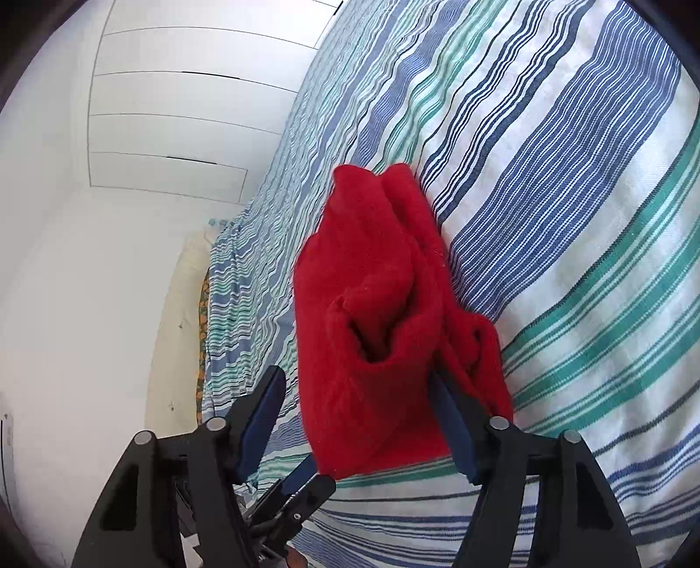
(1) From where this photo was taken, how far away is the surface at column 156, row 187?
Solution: roughly 1.879 m
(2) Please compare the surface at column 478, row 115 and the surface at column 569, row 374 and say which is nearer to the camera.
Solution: the surface at column 569, row 374
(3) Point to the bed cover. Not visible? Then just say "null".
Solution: column 568, row 174
